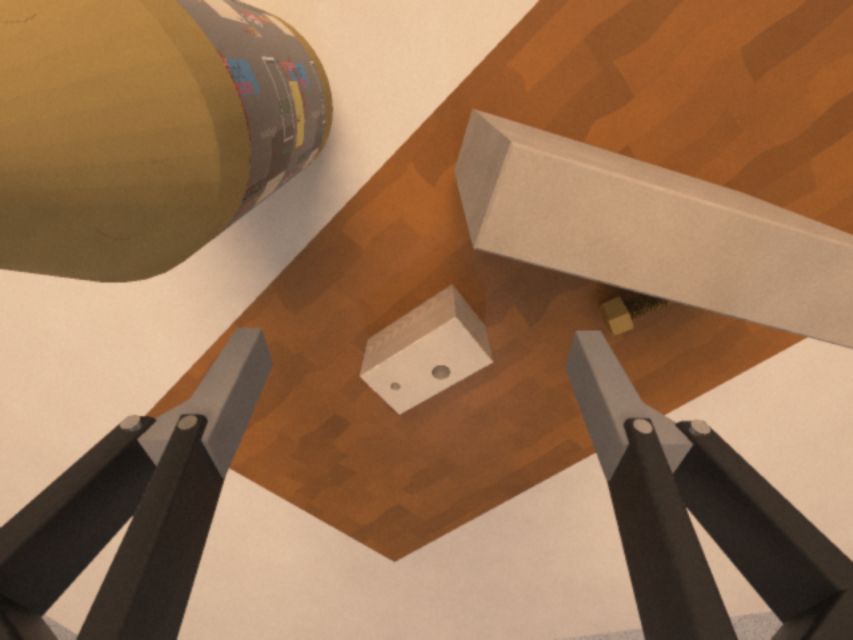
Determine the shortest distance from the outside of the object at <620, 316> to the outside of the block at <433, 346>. 6.4 centimeters
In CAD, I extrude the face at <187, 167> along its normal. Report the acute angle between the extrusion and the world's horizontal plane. 31 degrees
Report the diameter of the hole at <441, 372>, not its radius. 1.0 centimeters
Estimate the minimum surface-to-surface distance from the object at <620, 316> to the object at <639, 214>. 2.2 centimeters
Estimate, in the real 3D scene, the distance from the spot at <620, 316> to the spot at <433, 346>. 10.1 centimeters
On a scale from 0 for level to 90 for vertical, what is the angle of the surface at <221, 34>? 90 degrees
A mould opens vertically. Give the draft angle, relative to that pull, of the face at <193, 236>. 31 degrees
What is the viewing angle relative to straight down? 31 degrees
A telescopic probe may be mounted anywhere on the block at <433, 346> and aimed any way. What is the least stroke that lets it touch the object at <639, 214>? 5.8 centimeters
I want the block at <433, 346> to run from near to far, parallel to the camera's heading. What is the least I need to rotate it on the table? 53 degrees
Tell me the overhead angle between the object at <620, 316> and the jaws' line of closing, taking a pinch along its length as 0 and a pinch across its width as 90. 28 degrees
